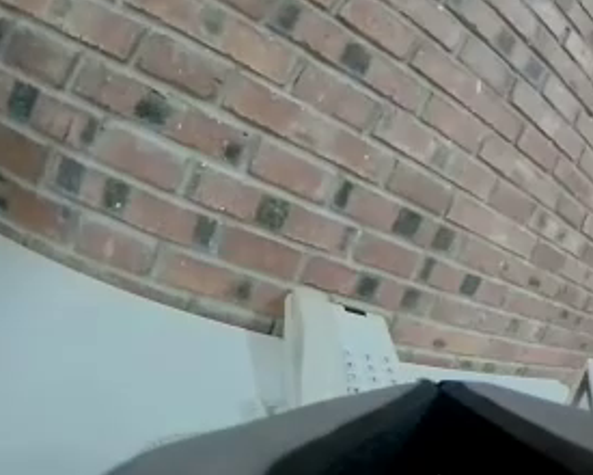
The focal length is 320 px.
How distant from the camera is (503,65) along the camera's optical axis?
0.422 meters

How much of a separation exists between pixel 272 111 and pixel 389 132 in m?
0.163

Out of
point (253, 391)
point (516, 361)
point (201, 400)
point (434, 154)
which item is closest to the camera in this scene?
point (201, 400)

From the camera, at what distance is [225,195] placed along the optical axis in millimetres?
448

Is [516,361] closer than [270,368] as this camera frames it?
No

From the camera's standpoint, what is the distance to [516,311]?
575 millimetres

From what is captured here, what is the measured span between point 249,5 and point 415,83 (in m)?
0.247

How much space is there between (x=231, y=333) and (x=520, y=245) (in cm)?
53.4

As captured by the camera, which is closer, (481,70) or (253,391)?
(253,391)

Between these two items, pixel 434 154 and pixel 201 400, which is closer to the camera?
pixel 201 400

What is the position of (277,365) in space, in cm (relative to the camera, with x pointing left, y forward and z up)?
(3.3, 44.2, -17.0)

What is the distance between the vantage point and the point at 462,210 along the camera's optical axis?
0.491 meters

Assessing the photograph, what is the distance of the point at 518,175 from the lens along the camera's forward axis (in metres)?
0.484

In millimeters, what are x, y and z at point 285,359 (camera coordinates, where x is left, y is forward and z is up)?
(18, 386, -141)

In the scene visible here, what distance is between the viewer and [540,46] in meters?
0.413

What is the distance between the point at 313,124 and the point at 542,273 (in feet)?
1.844

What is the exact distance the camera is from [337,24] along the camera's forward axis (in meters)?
0.396

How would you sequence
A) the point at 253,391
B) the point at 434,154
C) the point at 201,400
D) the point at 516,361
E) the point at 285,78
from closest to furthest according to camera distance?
1. the point at 201,400
2. the point at 253,391
3. the point at 285,78
4. the point at 434,154
5. the point at 516,361

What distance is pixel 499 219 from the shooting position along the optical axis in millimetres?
504

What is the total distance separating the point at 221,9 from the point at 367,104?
0.226m

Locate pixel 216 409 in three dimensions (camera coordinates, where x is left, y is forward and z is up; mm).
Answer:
(89, 329, -168)

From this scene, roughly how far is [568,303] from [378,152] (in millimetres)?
631

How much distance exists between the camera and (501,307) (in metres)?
0.564
